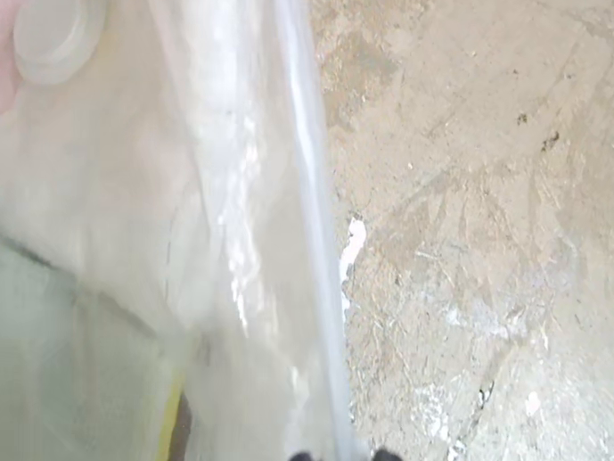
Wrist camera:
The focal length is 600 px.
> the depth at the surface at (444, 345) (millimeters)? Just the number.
312
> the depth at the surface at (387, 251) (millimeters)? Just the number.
326
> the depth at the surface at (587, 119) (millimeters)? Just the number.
365
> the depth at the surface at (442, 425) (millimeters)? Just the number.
299
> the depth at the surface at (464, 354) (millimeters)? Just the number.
311
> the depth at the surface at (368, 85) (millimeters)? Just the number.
361
